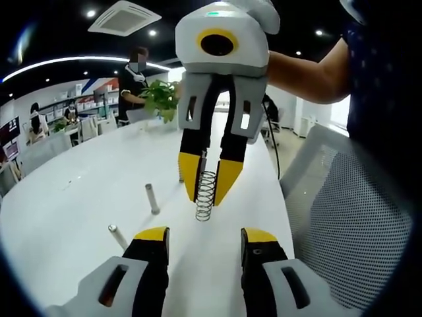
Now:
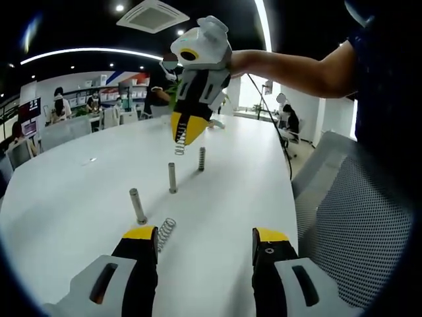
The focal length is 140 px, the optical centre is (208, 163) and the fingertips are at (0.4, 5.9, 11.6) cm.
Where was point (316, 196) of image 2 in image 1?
[307, 195]
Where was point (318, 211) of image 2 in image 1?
[311, 210]
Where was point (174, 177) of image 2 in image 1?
[154, 198]
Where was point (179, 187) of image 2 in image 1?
[162, 206]
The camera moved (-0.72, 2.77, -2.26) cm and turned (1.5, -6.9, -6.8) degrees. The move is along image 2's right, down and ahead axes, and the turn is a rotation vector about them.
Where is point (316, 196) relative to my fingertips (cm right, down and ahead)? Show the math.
Same point in image 1: (307, 195)
Lens distortion: too large to triangulate
Depth: about 22.5 cm
Right of the camera: about 23.2 cm
Down from the camera: about 7.0 cm
Offset = (right, down, depth) - fingertips = (23.2, 7.0, 22.5) - (0.4, 5.9, 11.6) = (22.8, 1.1, 10.9) cm
Is that point where the fingertips would close? no
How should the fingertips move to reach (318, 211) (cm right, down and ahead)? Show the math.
Same point in image 1: (311, 210)
Lens distortion: too large to triangulate
Depth: about 19.5 cm
Right of the camera: about 21.4 cm
Down from the camera: about 9.1 cm
Offset = (right, down, depth) - fingertips = (21.4, 9.1, 19.5) - (0.4, 5.9, 11.6) = (21.0, 3.2, 7.9) cm
Is that point where the fingertips would close? no
